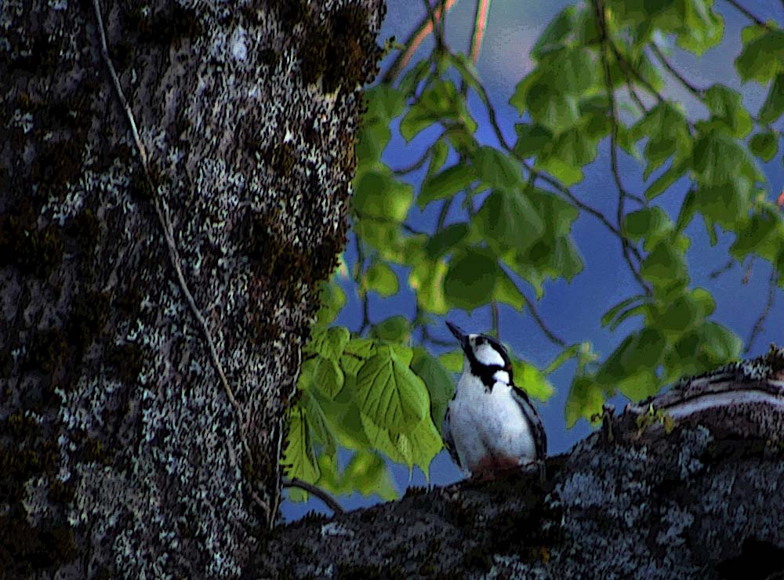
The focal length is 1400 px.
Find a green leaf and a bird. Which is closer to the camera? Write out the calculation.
Green leaf: pixel (391, 392), depth ≈ 93.9 cm
Bird: pixel (491, 414), depth ≈ 108.3 cm
Compare the depths: 93.9 < 108.3
Closer to the camera: green leaf
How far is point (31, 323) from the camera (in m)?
0.715
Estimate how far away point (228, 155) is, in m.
0.743
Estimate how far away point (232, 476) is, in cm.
74.2
